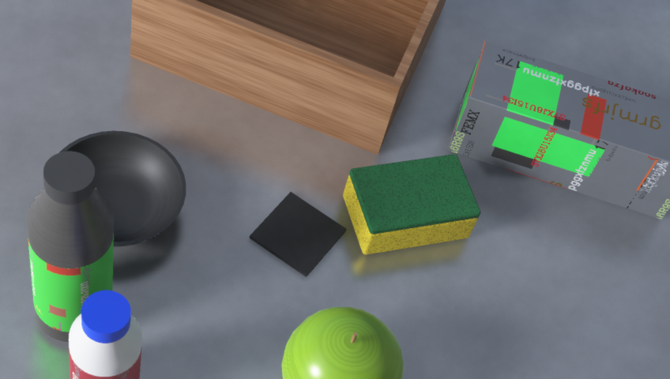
Compared to the bottle at column 105, row 339, how much farther from the lens is the box at column 566, row 129 (centimeters)? Return JSON.

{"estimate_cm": 19.9}

Depth estimate for the sponge at column 410, row 204, please. In centimeters, please. Return JSON.

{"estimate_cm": 89.3}

How far is the box at column 566, row 129 away from the spot at column 526, row 145 (centimeters)? Return JSON.

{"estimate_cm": 4.0}

What's the depth to the spot at column 517, row 67 (centimeters)? Return JSON.

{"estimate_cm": 94.5}

Which is at less depth: the spot at column 629, row 2 or the spot at column 280, row 107? Return JSON.

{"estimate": "spot at column 280, row 107"}

